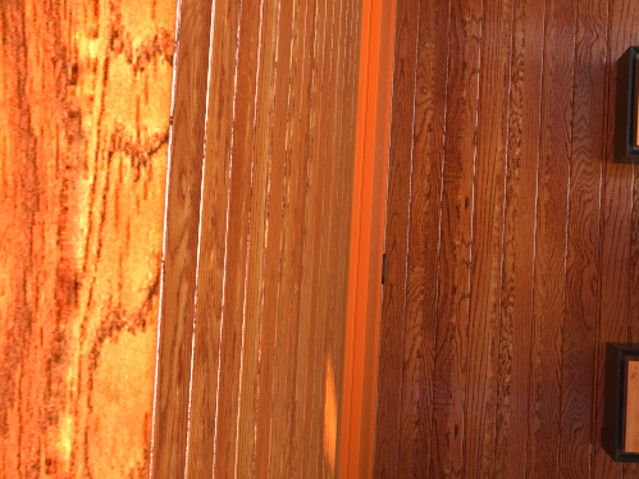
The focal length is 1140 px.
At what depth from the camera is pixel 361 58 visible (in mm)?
3245

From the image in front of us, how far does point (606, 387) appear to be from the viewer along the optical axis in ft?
13.5

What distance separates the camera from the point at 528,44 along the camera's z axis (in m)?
4.22

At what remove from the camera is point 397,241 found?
4.26m

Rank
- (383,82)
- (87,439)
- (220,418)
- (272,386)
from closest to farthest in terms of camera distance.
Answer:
(87,439)
(220,418)
(272,386)
(383,82)

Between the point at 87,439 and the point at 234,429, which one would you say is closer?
the point at 87,439

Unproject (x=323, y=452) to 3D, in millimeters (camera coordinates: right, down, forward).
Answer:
(8, 393, 2118)

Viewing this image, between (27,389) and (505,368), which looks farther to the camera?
(505,368)

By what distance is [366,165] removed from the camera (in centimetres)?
335

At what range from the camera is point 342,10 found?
2056mm

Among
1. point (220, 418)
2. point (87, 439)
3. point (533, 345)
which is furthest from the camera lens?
point (533, 345)

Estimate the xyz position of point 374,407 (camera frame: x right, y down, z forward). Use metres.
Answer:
(0.20, 0.61, 4.11)

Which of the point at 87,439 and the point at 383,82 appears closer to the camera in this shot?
the point at 87,439

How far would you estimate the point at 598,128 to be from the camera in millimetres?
4187

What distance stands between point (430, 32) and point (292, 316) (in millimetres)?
2862

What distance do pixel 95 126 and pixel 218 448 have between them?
38cm

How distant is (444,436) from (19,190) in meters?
3.53

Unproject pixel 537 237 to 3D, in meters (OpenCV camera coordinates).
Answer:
(0.81, -0.01, 4.20)

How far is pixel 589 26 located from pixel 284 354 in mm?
3033

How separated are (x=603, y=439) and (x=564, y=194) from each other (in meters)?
0.92

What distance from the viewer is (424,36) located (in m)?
4.26

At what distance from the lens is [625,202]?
13.7 ft

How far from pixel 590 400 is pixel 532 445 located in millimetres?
275
